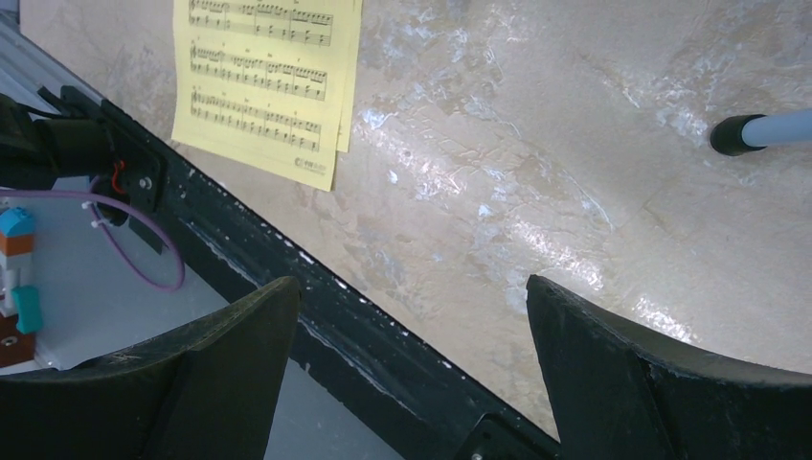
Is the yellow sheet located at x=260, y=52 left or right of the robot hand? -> left
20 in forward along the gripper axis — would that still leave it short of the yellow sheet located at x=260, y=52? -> no
